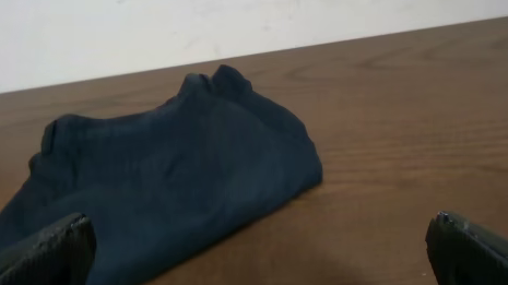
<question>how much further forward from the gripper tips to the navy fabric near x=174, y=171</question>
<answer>The navy fabric near x=174, y=171: 19.0 cm.</answer>
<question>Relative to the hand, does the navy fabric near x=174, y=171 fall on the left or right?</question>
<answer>That's left.</answer>
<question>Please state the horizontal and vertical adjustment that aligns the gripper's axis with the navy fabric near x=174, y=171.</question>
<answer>Move 7.9 cm left and 12.1 cm down.</answer>
